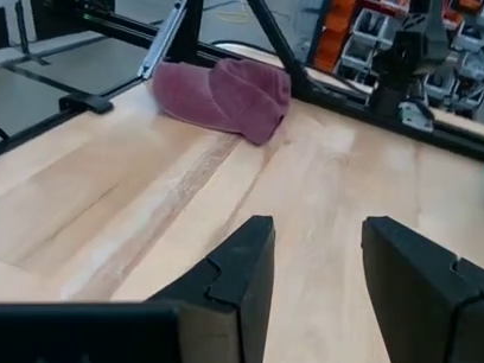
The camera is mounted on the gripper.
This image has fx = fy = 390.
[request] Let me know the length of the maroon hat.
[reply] It comes to about 189 millimetres.
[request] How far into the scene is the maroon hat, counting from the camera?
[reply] Somewhere near 510 millimetres.
